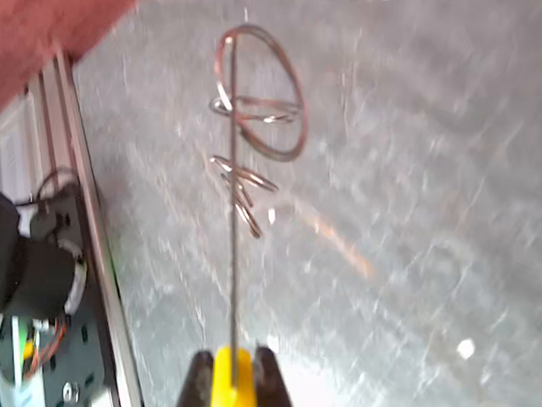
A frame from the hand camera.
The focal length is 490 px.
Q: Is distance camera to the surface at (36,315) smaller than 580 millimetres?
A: Yes.
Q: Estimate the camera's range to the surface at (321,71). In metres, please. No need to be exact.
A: 0.38
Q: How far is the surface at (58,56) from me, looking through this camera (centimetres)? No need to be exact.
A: 60
